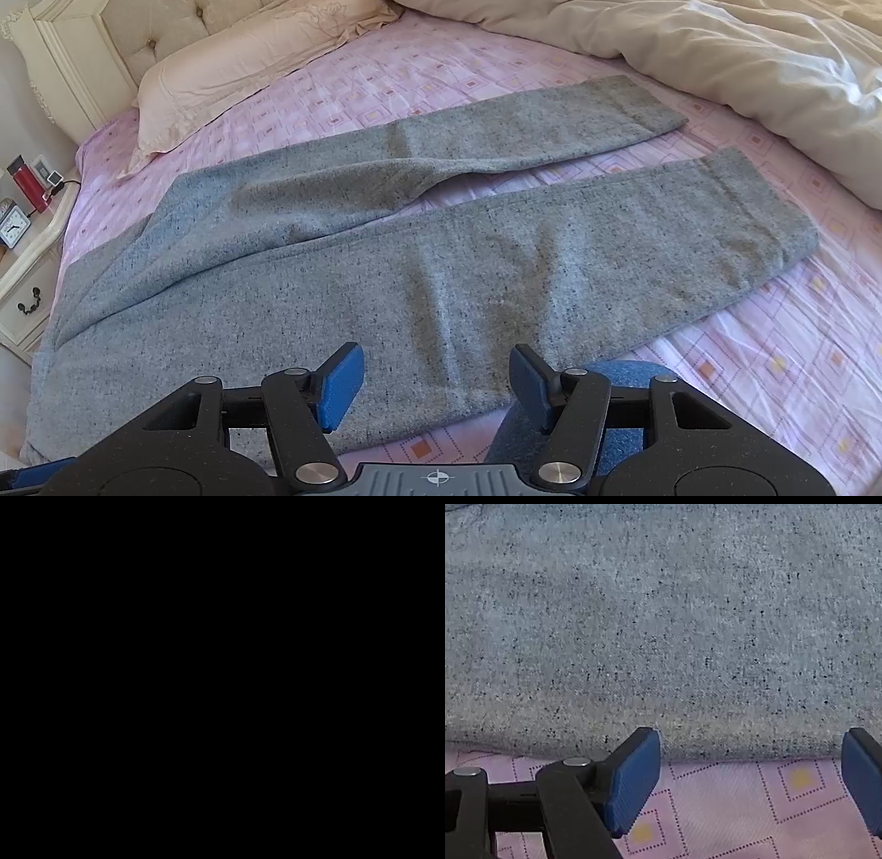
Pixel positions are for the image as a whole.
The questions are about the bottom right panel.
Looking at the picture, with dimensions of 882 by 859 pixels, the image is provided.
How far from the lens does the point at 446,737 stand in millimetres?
279

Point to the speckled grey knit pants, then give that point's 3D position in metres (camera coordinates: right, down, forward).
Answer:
[724,600], at (0.035, -0.047, 0.291)

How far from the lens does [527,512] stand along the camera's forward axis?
0.344 meters

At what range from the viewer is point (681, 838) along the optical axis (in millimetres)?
239

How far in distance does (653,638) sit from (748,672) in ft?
0.188

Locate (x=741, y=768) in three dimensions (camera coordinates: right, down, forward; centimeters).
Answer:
(3.8, 4.4, 25.0)

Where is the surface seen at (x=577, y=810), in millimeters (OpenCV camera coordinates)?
(-16, 23, 87)

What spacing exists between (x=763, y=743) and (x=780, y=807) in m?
0.033

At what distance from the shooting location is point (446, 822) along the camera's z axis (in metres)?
0.091

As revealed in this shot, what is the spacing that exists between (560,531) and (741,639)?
0.152 meters

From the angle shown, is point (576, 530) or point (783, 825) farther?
point (576, 530)

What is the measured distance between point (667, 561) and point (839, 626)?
11.3cm

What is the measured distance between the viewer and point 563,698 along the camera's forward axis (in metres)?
0.279

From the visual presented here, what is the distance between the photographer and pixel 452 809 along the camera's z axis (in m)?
0.093

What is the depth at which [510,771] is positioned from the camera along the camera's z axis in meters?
0.269

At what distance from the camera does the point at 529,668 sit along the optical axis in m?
0.293

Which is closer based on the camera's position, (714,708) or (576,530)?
(714,708)

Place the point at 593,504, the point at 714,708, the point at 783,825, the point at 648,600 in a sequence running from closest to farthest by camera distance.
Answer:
1. the point at 783,825
2. the point at 714,708
3. the point at 648,600
4. the point at 593,504
